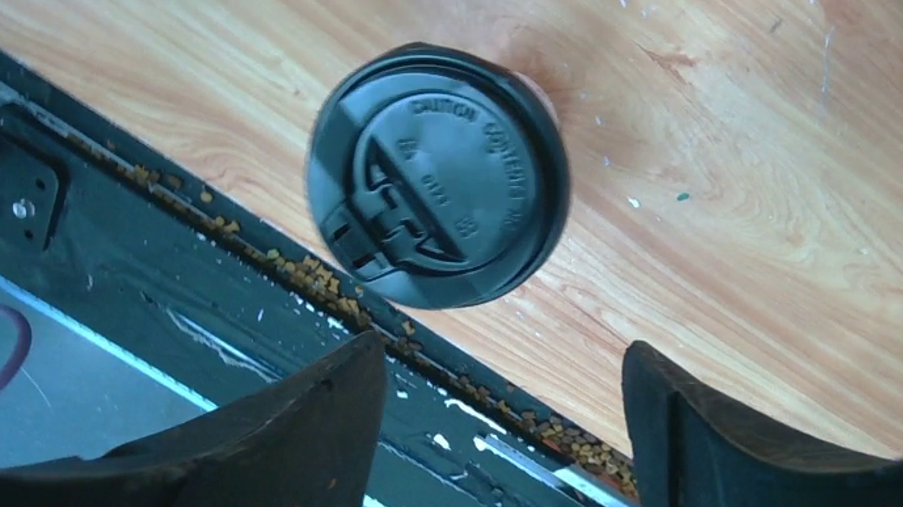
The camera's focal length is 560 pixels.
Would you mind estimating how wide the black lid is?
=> 85 mm
